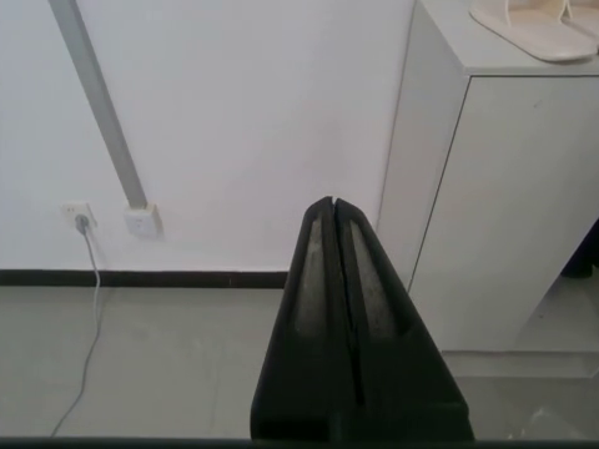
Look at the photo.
Does the cabinet at (525,212) lie beyond 900 mm of the camera? (yes/no)
=> No.
hey which is further back, the spot at pixel (532,140) or the spot at pixel (199,346)
=> That's the spot at pixel (199,346).
In three-dimensional space, how far apart are the spot at pixel (199,346) and the cabinet at (525,212)? A rough figure will do.
=> Close to 823 mm.
What is the depth value of the spot at pixel (439,328)? A rough figure will do.
=> Close to 838 mm.
is the spot at pixel (511,33) closer than 300 mm to the camera
(yes/no)
=> No.
Looking at this photo, what's the depth of the spot at pixel (285,149)? A rough figure will do.
=> Maybe 879 mm.
I'm trying to tell which is farther from the camera, the spot at pixel (273,36) or the spot at pixel (82,331).
=> It would be the spot at pixel (82,331).
